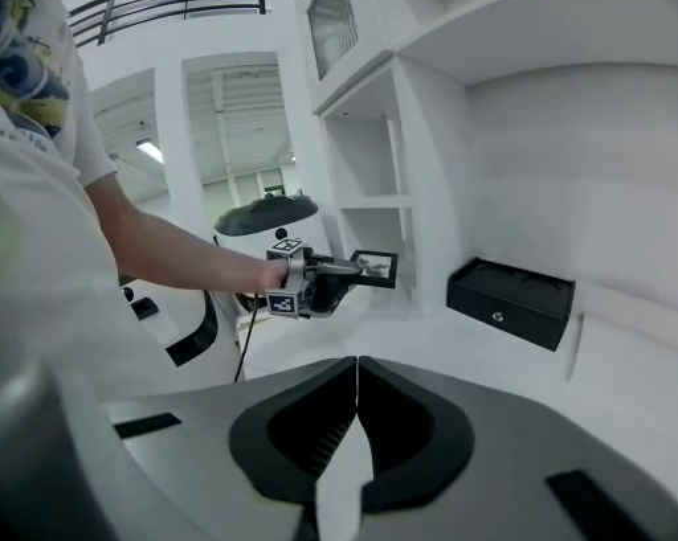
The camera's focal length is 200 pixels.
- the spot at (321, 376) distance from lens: 3 inches
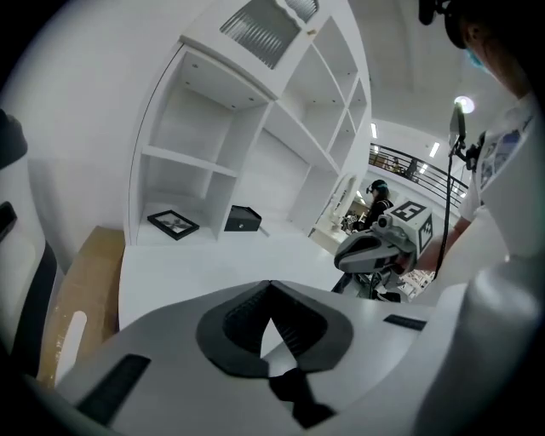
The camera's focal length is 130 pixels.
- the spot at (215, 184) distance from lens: 19 inches
